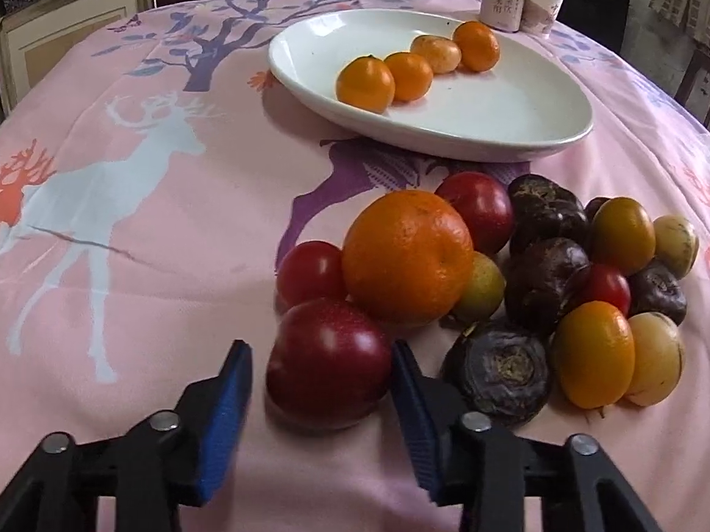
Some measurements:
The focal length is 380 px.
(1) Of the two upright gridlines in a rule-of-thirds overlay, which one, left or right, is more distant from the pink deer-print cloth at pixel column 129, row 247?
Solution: Right.
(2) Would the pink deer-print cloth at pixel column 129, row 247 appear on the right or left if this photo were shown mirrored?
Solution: Right.
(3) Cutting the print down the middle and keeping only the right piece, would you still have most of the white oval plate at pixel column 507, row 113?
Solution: Yes.
